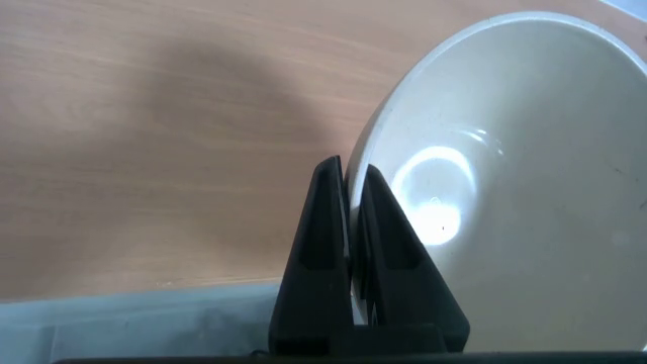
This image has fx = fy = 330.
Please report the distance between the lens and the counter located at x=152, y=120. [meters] 0.192 m
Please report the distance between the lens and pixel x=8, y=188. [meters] 0.148 m
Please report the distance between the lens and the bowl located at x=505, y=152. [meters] 0.162 m
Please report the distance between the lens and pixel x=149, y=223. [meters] 0.168 m
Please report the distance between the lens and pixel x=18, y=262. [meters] 0.139 m
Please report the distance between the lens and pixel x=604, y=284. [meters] 0.140 m
